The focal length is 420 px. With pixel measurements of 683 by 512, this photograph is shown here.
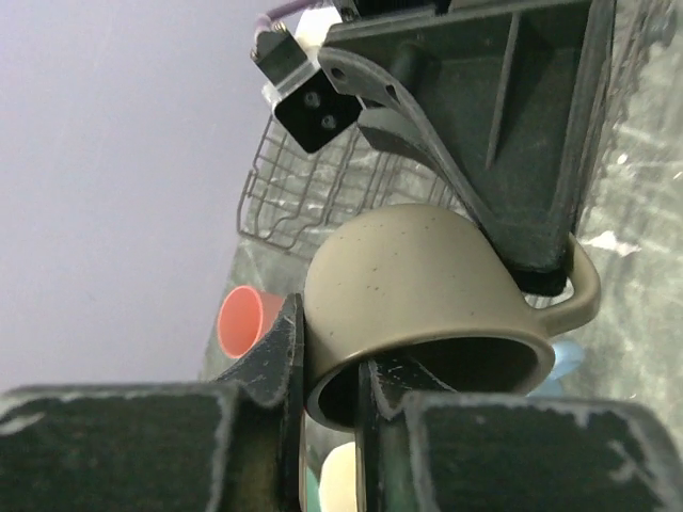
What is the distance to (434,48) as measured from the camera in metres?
0.142

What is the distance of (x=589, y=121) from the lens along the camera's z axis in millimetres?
113

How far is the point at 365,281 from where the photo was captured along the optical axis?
4.20 inches

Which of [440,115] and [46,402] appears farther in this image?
[440,115]

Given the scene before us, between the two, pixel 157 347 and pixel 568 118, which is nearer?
pixel 568 118

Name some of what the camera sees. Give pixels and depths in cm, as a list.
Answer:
- small beige cup (427,280): 10.1 cm

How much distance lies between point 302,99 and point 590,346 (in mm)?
334

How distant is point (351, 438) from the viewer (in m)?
0.513

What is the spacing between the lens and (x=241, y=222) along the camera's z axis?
76.7 centimetres

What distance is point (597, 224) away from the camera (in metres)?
0.390

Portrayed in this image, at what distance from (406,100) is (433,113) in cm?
1.0

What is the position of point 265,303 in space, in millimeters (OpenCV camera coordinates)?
(-88, 53, 493)

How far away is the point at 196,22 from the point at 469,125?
65.1 cm

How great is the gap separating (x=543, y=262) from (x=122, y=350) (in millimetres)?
690

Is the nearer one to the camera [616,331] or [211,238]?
[616,331]

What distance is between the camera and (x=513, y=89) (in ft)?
0.415

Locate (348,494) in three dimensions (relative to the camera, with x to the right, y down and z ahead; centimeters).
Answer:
(0.8, 22.5, 39.6)

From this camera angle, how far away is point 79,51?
0.537 meters
